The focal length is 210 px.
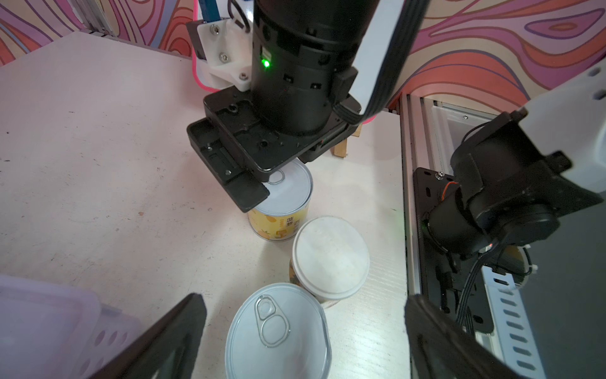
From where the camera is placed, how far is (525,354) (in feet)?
0.701

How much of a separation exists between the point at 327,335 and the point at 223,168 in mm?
133

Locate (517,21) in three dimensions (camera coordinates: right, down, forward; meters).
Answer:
(0.340, -0.246, 0.338)

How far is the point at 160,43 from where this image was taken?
517 millimetres

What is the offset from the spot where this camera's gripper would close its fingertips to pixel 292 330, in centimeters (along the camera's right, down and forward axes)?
(-0.9, 4.8, 5.9)

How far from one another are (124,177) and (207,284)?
6.95 inches

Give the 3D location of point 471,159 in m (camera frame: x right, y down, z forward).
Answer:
(0.160, -0.024, 0.203)

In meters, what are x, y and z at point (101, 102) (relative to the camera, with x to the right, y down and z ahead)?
(-0.327, -0.126, 0.341)

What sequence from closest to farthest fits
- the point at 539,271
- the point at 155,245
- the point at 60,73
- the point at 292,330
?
the point at 292,330, the point at 155,245, the point at 539,271, the point at 60,73

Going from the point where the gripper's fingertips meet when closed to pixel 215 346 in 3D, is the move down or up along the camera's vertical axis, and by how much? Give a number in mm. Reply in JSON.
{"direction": "down", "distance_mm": 84}

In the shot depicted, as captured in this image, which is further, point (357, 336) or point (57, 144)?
point (57, 144)

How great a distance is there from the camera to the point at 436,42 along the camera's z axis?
38.0 centimetres

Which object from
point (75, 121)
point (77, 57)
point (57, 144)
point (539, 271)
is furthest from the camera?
point (77, 57)

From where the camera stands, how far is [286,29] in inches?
3.75

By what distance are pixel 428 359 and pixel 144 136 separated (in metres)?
0.389

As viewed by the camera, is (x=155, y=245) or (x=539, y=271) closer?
(x=155, y=245)

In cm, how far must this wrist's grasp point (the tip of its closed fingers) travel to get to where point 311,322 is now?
7.7

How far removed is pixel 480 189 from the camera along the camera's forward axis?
0.614 ft

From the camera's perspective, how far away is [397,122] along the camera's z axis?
15.76 inches

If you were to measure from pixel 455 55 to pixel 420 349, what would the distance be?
47.8 cm

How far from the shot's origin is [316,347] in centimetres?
15.1

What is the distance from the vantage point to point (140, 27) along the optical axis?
19.63 inches

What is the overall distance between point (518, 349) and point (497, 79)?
0.422m

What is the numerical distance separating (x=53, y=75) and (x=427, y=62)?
0.673 meters

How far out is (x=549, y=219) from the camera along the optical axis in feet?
0.537

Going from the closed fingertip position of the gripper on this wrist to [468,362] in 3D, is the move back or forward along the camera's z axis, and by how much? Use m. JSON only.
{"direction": "back", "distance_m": 0.034}

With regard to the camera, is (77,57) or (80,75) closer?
(80,75)
